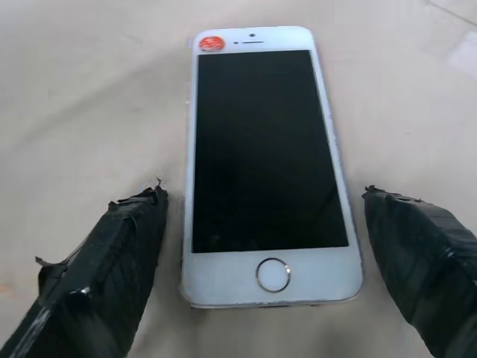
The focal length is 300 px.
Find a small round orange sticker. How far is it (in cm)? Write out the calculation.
Pixel: (211, 42)
Endpoints: (199, 43), (224, 43)
Size in pixels = 224 - 199 = 25 px
Actual size ≈ 1.2 cm
Depth = focal length * actual size / size in pixels = 300 * 1.2 / 25 = 14.4 cm
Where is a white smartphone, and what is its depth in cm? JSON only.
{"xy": [270, 240], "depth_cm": 9.1}
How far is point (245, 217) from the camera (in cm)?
9.5
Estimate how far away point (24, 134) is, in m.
0.124
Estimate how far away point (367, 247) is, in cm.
9.6
